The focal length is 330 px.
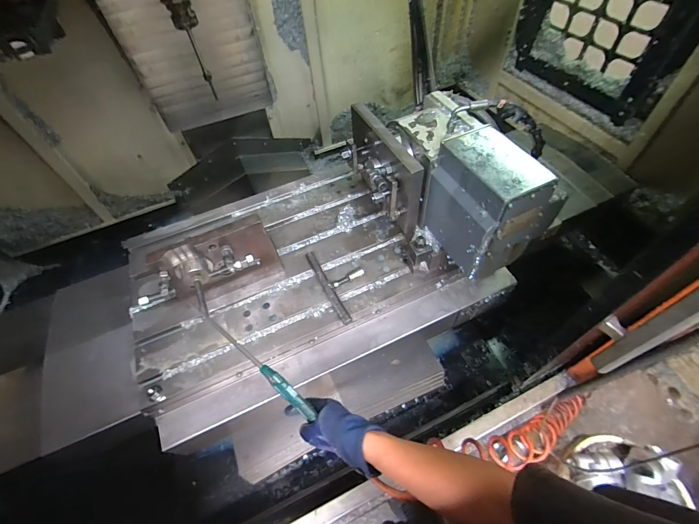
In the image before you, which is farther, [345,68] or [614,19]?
[345,68]

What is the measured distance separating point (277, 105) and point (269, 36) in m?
0.263

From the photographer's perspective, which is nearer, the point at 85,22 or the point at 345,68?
the point at 85,22

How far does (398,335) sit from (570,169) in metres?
0.890

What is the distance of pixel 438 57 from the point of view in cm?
159.1

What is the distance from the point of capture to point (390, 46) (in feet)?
4.970

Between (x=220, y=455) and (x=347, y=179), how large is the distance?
3.081ft

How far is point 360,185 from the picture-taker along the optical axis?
3.475 ft

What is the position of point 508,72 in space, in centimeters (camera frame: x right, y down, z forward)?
(67.8, -80.6, 141.5)

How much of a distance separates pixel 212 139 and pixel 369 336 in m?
1.128

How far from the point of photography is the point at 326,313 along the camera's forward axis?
2.682 ft

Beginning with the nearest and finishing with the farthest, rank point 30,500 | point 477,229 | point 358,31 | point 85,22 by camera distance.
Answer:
1. point 477,229
2. point 30,500
3. point 85,22
4. point 358,31

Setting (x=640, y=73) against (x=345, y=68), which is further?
(x=345, y=68)

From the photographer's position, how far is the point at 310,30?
1.293 meters

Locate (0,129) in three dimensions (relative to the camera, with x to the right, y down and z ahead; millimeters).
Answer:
(-1175, -446, 1120)

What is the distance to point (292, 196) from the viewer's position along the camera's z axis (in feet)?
3.472

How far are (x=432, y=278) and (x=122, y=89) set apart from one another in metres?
1.272

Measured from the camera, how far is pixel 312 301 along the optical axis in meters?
0.844

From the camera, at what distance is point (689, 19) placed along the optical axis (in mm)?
887

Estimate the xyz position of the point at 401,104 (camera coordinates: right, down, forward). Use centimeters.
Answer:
(27.2, -82.3, 174.1)

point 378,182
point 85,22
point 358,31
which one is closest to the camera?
point 378,182

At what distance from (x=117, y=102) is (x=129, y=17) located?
315 mm

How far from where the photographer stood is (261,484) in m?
0.953
